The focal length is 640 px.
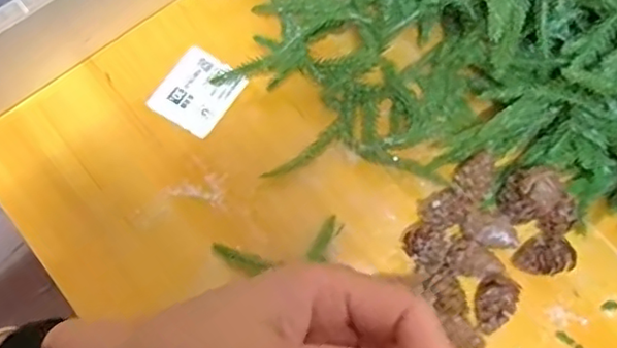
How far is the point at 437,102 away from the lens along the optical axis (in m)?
0.47

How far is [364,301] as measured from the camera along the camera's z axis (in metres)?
0.21

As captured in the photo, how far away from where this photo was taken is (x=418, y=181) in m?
0.44

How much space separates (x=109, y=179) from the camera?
0.41m

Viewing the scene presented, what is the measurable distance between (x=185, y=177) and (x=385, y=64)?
163mm

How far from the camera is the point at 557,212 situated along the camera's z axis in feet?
1.40

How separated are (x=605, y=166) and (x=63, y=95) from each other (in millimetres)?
360

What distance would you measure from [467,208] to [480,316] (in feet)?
0.22

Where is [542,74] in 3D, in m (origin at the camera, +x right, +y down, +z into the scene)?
(0.144, -0.061, 0.430)

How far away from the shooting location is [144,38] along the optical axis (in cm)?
46.0

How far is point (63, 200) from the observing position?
0.41 meters

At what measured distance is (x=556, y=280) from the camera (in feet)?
1.39

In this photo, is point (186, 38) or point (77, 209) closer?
point (77, 209)

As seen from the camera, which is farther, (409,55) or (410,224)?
(409,55)

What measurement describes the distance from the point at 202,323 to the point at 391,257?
21.8cm

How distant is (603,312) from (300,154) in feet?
0.70

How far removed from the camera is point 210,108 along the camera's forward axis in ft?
1.46

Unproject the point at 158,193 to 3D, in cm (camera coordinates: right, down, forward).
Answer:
(-9.9, 1.3, 41.1)

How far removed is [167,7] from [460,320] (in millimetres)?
294

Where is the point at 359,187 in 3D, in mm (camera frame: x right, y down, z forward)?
(32, 10, 431)
